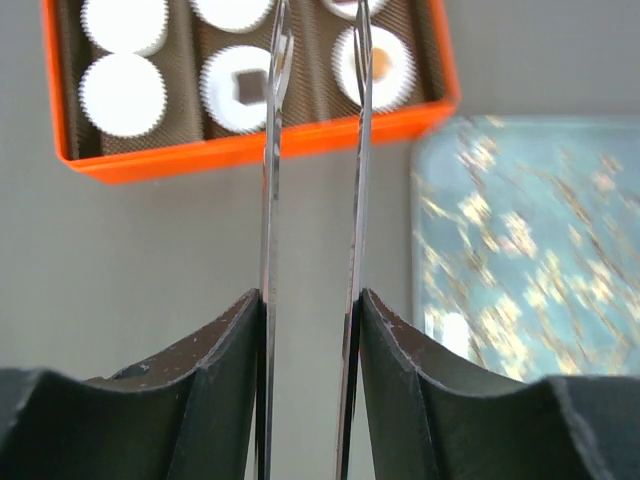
> In terms of distance to the camera, which is greater: the surface at column 557, row 138 or the surface at column 210, row 388?
The surface at column 557, row 138.
> Tell me the distance between the camera and the surface at column 52, row 50.
12.4 inches.
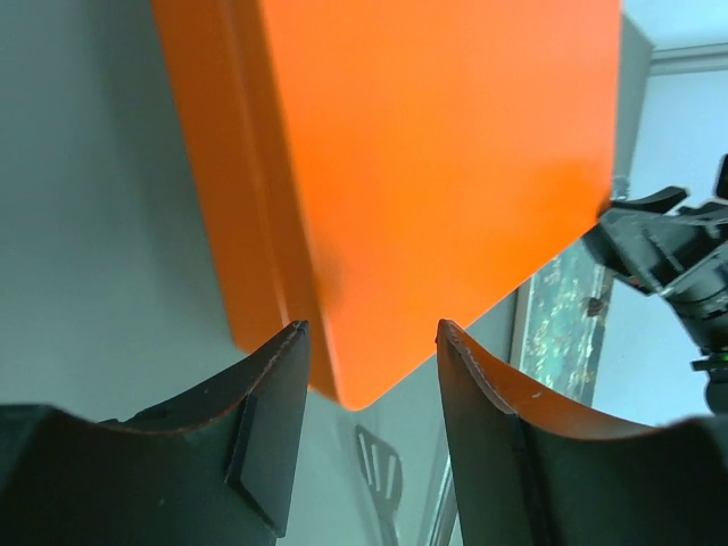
> In terms of distance to the camera, which is greater: the surface at column 429, row 280 or the surface at column 694, row 328?
The surface at column 694, row 328.
> Tell me the distance between the camera and the surface at column 578, row 292.
23.0 inches.
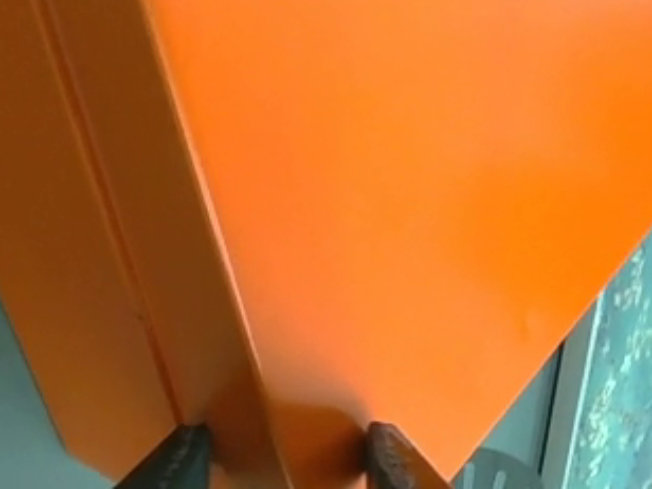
> In terms of distance to the camera, which is greater: the surface at column 390, row 458 or the surface at column 629, row 481?
The surface at column 629, row 481.
> Tell me the distance between the camera and the surface at column 341, row 399.
5.4 inches.
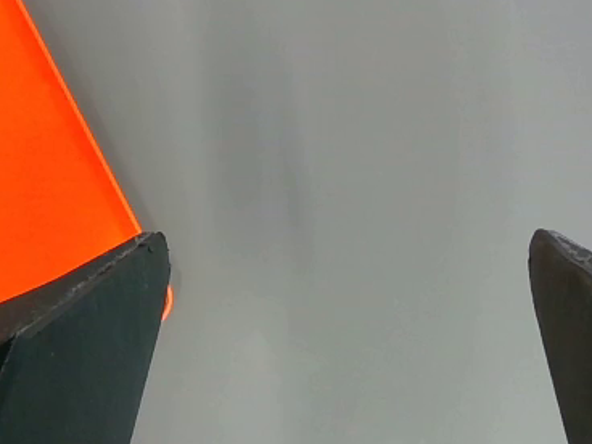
> In terms of distance to the camera, which is greater: the surface at column 87, row 430 or the surface at column 330, row 16?
The surface at column 330, row 16.
> Tell me the distance between the camera and the surface at column 235, row 396.
12.6 inches.
